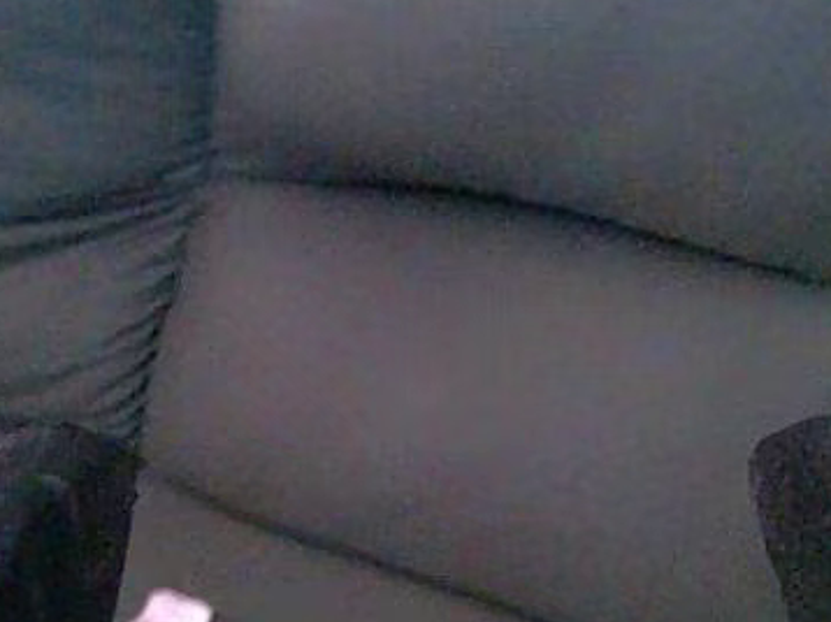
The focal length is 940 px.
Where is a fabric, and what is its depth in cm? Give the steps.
Pixel: (502, 402)
Endpoints: (491, 597), (595, 226)
Apparent size = √((595 − 491)² + (597 − 226)²) = 385 px
Real size ≈ 25.6 cm
Depth = focal length × real size / apparent size = 940 × 25.6 / 385 = 62.5 cm
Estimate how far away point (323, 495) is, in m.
0.666
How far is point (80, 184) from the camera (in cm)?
73.9
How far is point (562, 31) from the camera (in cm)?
56.1
